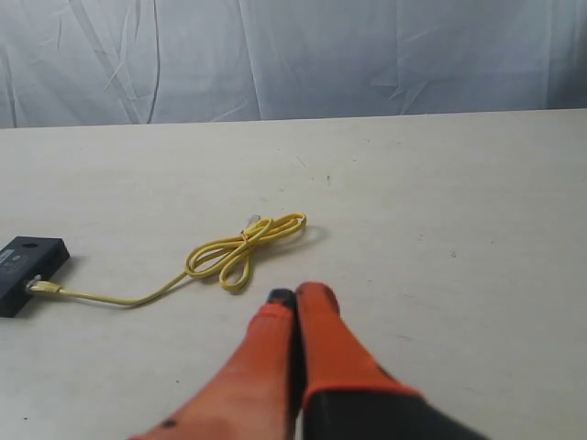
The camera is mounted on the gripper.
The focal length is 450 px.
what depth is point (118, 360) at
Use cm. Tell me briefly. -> Its depth is about 33.9 cm.
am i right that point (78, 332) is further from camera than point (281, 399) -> Yep
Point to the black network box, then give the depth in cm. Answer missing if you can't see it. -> (28, 272), 40.6 cm
